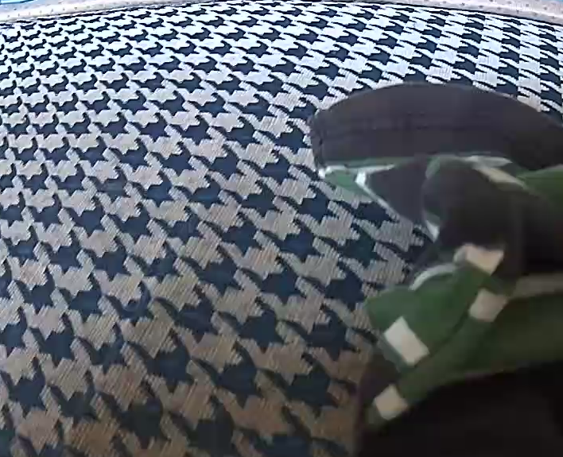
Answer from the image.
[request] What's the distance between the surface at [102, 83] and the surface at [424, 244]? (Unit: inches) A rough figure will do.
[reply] 9
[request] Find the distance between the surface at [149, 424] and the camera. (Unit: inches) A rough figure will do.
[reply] 7
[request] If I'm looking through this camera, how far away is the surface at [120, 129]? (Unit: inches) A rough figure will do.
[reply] 12
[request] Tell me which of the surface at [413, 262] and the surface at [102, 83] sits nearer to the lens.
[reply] surface at [413, 262]
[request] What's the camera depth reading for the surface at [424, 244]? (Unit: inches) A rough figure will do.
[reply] 9
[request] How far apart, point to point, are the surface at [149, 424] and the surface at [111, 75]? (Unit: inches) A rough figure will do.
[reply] 10
